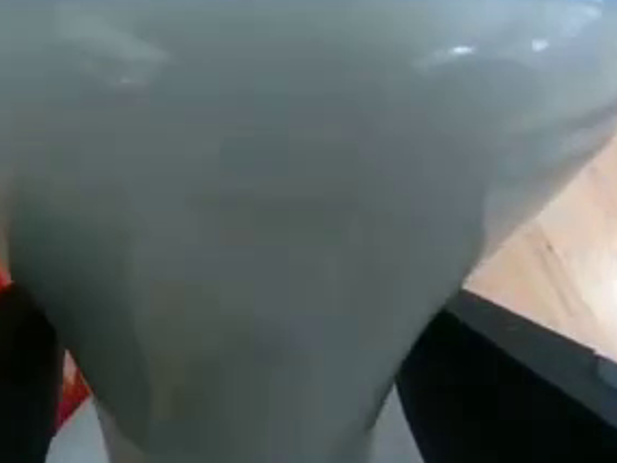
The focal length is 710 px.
Depth to pixel (526, 309), please.
30.9 cm.

Distance of pixel (148, 220) from the lens?
6.7 cm.

Distance of pixel (14, 442) from the lens?
7.5 cm.

What distance is pixel (46, 44) from the camera at?
6.3 cm.

Could you estimate how far pixel (127, 140) is from the camera?
6.4 cm.

How far from the camera would you say pixel (172, 324) is?
7.4 cm.

